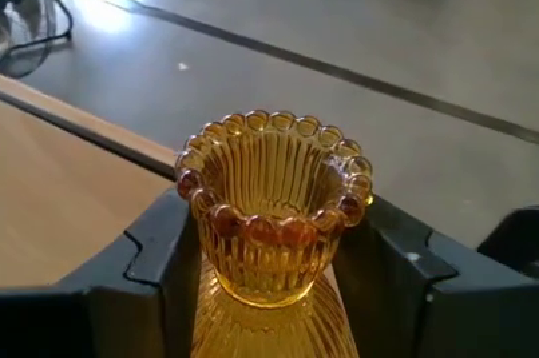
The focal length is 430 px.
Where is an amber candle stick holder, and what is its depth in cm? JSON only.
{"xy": [272, 171], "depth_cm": 10.7}
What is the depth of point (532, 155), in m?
1.472
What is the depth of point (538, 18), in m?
2.140
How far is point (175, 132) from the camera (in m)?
1.490
